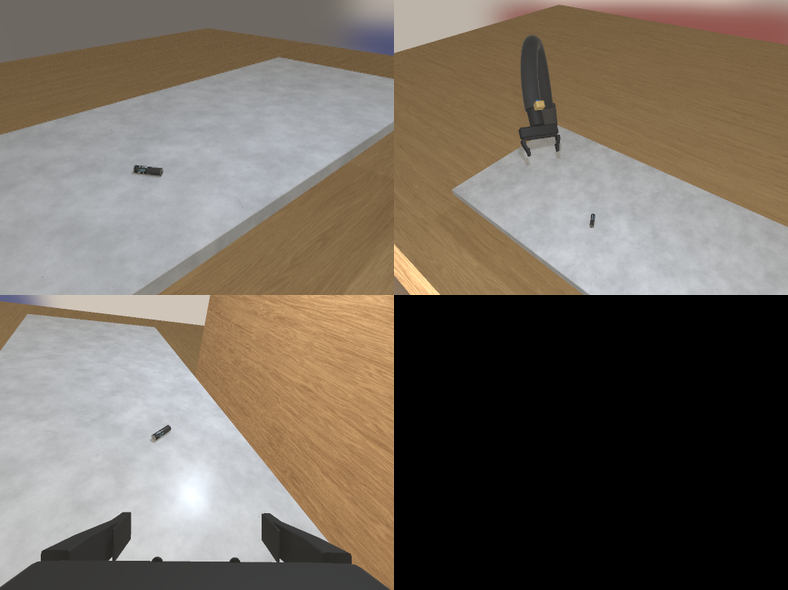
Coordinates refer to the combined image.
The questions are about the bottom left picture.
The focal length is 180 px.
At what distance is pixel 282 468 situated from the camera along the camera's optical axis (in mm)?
759

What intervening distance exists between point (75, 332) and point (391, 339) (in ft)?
3.388

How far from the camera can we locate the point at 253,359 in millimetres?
819

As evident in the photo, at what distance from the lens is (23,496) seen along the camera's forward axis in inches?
10.57

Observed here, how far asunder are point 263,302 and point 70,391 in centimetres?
76.4

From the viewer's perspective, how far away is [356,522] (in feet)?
1.778

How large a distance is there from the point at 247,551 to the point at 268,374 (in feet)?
2.266

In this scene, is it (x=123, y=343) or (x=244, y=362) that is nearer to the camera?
(x=123, y=343)

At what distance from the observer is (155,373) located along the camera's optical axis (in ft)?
2.064

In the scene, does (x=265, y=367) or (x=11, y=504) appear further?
(x=265, y=367)

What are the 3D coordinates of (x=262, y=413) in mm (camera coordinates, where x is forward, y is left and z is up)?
(820, -288, 128)

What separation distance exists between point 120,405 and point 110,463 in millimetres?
186

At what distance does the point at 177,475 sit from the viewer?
0.344 m

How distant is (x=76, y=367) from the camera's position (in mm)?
561

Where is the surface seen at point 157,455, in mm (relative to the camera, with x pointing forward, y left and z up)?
(371, 80, -25)

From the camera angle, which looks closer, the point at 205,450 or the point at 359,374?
the point at 205,450

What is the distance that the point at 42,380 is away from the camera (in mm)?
483
